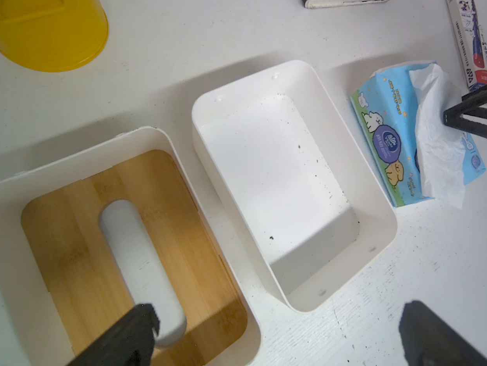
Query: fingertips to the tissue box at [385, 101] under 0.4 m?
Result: Yes
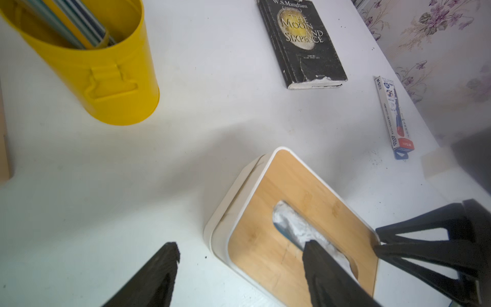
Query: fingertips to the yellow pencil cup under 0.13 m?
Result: No
